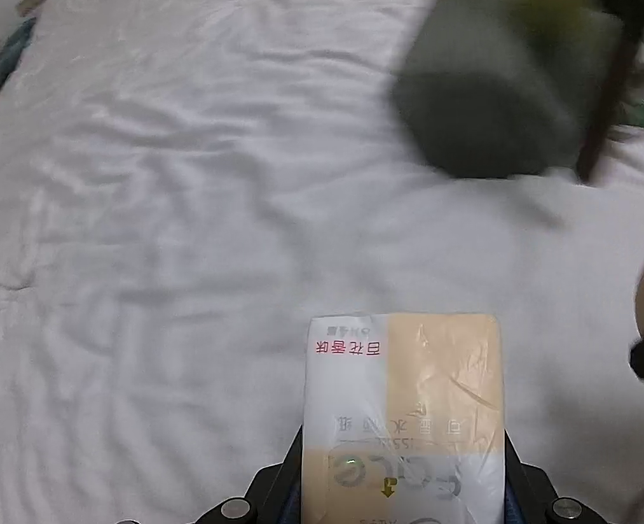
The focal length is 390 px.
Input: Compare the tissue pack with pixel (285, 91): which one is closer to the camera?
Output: the tissue pack
